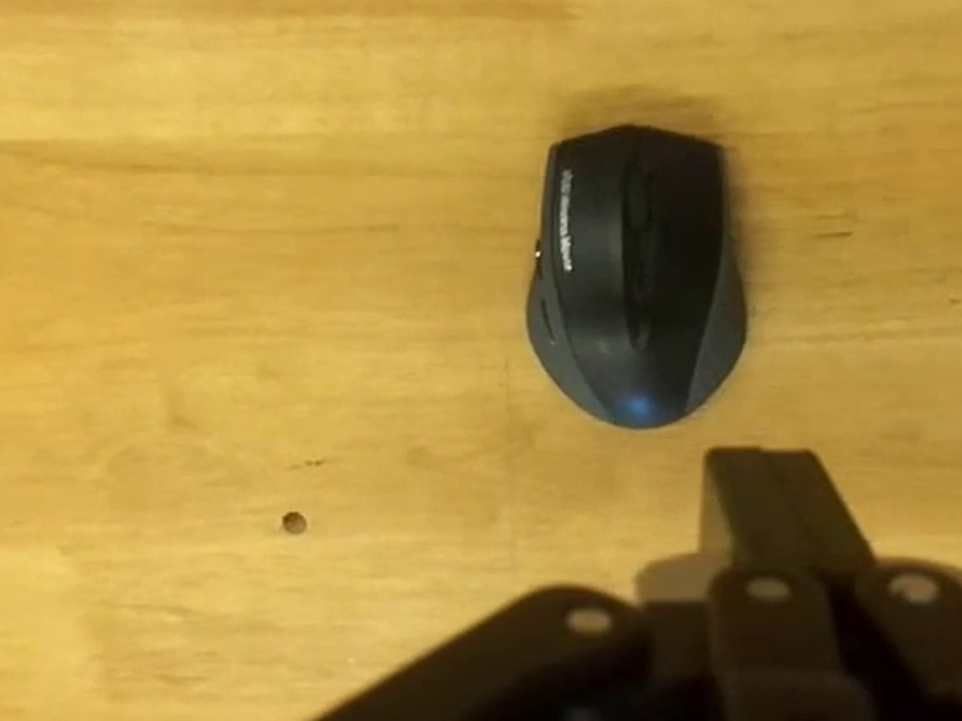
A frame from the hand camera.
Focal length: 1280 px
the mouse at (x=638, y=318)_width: 63 mm
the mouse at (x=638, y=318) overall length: 94 mm
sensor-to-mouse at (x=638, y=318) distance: 382 mm
